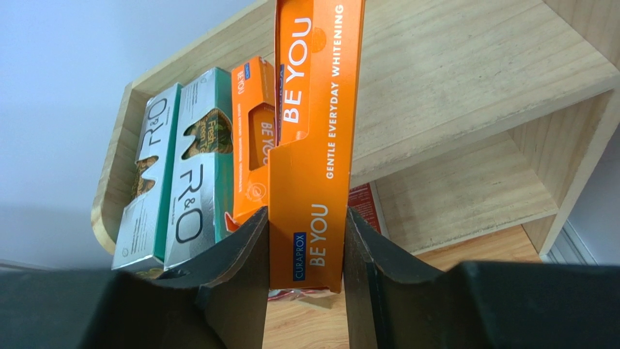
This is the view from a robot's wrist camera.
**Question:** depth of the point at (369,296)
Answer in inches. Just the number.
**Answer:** 2.7

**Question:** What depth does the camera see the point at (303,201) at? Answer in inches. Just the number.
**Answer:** 4.7

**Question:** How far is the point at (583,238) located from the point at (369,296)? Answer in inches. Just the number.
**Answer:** 24.2

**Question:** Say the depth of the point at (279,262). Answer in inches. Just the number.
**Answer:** 4.9

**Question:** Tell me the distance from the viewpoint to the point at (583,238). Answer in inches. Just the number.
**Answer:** 19.6

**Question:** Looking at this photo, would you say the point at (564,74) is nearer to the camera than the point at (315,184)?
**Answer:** no

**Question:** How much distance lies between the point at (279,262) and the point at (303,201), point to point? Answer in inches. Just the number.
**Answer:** 1.1

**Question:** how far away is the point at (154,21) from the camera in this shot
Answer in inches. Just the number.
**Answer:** 14.5

